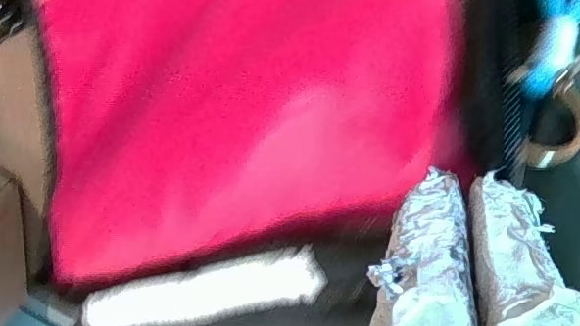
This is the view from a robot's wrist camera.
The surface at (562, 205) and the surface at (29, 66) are 409 millimeters apart.
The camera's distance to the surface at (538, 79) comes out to 173 millimeters.
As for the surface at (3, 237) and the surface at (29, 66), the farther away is the surface at (3, 237).
